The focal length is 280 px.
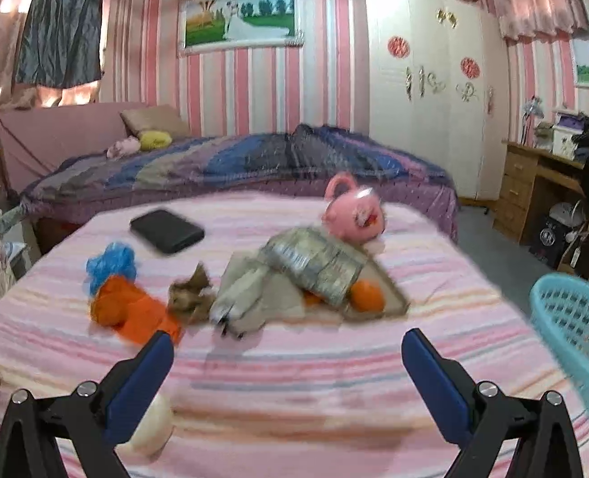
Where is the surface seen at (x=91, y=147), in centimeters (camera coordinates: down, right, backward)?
(-71.6, -153.4, -161.9)

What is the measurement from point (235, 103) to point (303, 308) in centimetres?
289.0

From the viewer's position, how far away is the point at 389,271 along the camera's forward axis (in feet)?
1.10

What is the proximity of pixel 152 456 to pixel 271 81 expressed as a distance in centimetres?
301.5

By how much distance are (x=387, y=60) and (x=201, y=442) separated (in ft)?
8.47

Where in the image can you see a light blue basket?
(586, 341)

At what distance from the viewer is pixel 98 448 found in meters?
0.04

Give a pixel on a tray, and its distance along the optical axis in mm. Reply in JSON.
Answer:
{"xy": [389, 305], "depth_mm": 274}

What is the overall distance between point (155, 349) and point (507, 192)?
2433 millimetres

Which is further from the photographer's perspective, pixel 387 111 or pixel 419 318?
pixel 387 111

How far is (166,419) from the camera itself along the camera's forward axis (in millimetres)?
144

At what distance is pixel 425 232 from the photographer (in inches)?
17.27

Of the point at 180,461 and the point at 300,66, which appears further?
the point at 300,66

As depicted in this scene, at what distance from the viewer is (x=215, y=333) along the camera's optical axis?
239mm

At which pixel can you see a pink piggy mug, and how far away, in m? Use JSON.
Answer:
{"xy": [354, 215], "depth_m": 0.383}

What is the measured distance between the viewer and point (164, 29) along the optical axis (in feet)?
7.21

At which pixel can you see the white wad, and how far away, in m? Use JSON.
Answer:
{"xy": [152, 421], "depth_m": 0.132}

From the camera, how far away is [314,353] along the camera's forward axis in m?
0.22

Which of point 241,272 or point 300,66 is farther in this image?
point 300,66

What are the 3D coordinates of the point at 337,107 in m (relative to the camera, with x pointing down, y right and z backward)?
(-1.385, 0.455, -2.667)

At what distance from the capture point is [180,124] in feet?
8.42
